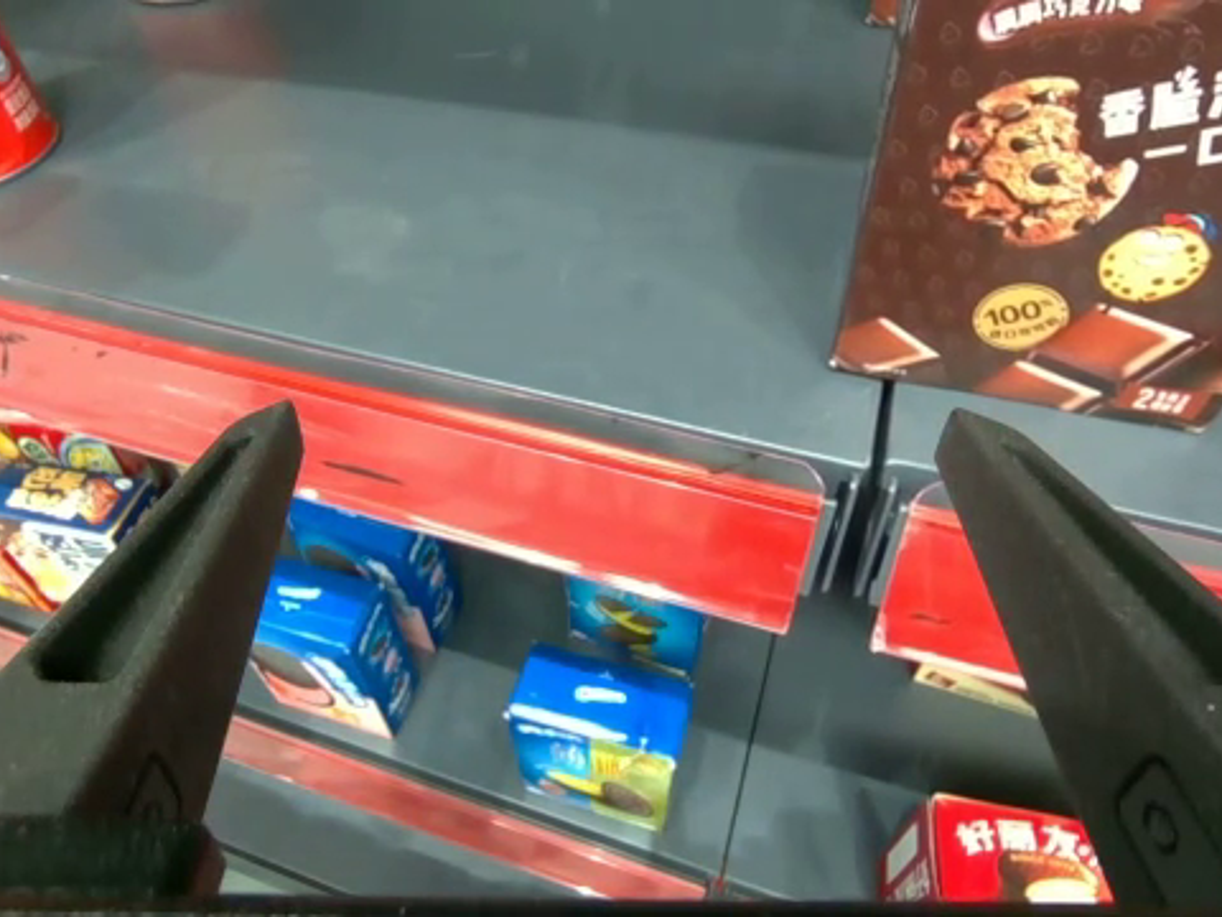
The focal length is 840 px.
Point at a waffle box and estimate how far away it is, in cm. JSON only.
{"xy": [596, 711], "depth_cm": 45.0}
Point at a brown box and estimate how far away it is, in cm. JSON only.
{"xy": [1126, 182], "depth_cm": 15.9}
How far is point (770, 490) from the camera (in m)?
0.20
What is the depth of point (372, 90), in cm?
32.7
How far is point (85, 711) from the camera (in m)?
0.07
